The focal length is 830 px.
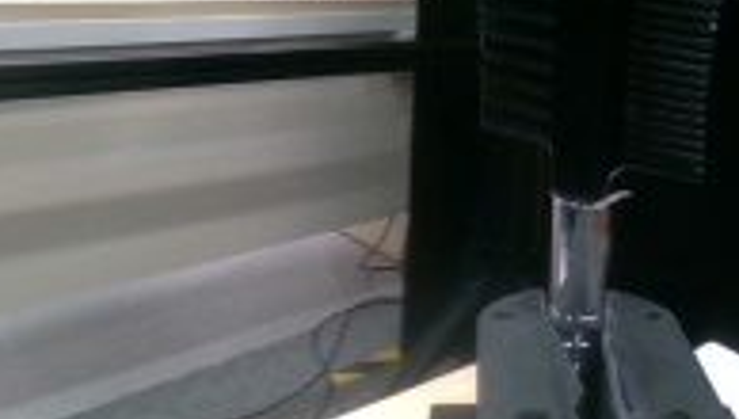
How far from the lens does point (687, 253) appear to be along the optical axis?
1268 millimetres

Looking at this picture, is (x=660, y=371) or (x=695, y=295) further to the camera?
(x=695, y=295)

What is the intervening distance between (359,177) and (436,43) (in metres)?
0.576

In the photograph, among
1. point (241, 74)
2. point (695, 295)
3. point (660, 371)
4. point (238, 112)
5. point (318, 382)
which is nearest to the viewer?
point (660, 371)

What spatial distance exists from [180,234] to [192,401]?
13.46 inches

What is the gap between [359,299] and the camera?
2.074m

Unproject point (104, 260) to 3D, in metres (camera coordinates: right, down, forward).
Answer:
(-0.448, 0.094, 1.496)

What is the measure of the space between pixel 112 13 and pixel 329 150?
53.9 cm

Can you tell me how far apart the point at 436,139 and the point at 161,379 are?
2.553 feet

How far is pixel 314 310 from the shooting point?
1.990m

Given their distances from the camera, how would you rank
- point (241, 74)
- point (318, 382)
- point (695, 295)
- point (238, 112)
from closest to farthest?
1. point (241, 74)
2. point (695, 295)
3. point (238, 112)
4. point (318, 382)

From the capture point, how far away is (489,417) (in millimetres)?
77

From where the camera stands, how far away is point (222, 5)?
143.6cm

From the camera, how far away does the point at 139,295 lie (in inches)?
70.09

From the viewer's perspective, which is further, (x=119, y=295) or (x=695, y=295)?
(x=119, y=295)

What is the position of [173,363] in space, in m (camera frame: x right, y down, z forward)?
(-0.398, 0.322, 1.747)

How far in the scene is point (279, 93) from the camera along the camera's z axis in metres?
1.626

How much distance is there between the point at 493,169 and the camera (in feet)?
4.844

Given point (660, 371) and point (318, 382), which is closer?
point (660, 371)

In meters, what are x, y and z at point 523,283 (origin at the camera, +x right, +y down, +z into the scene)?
(0.296, 0.142, 1.549)

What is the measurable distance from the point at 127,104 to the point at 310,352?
683 millimetres

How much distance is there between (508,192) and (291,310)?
691 millimetres

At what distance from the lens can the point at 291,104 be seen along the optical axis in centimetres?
165.1
